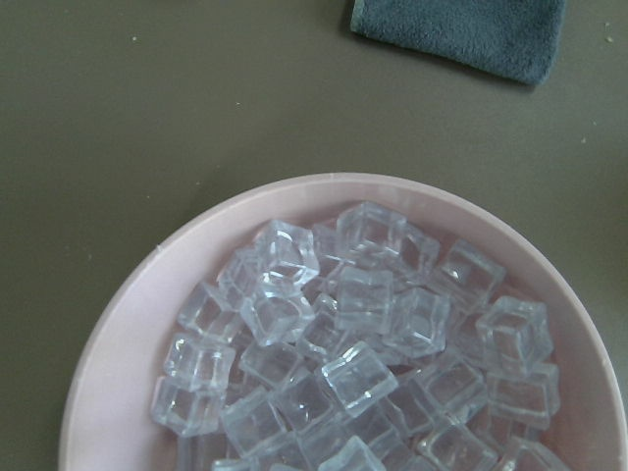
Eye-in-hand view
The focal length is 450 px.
Between the spot at pixel 228,415 and the spot at pixel 101,201, what's closest to the camera?
Answer: spot at pixel 228,415
how far away is the spot at pixel 100,44 from the camera in this shot
[millimeters]
Answer: 275
Now determine: the spot at pixel 244,177 or the spot at pixel 182,242, which is farther from the camera?
Answer: spot at pixel 244,177
the camera and the spot at pixel 320,188 less than 90 millimeters apart? Answer yes or no.
Answer: no
how far away is the spot at pixel 101,201 from the spot at pixel 100,44
[millimeters]
Answer: 97
how far away is the spot at pixel 501,384 from the camera in this shot
[millimeters]
Answer: 195
